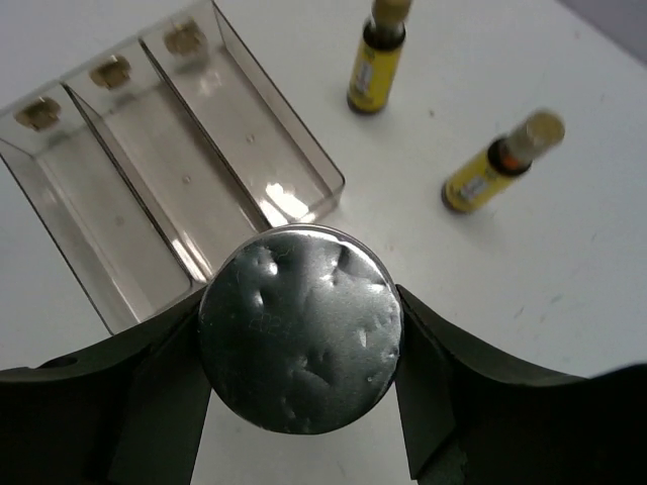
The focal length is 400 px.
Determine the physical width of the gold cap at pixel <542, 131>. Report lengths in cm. 2.6
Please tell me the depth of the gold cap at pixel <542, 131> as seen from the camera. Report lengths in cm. 26.9
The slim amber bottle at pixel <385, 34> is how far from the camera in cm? 31.4
